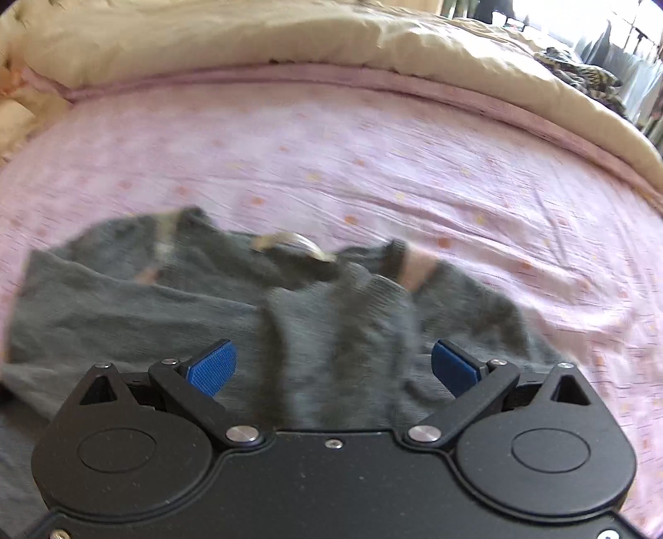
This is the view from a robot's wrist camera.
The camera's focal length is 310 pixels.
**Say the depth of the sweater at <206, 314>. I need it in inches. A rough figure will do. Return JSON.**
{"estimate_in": 8}

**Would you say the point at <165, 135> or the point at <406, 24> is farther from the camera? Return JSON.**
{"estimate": "point at <406, 24>"}

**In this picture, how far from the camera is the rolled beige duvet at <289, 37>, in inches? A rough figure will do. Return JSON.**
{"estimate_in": 15}

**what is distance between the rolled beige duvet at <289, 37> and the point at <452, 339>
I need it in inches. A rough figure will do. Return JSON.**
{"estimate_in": 19}

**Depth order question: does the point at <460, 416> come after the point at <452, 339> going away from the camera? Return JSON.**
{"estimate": false}

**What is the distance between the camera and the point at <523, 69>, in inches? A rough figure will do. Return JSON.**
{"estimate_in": 15}

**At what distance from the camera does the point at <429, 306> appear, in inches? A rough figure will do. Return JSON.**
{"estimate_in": 8}

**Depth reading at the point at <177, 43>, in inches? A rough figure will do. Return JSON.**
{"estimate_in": 15}

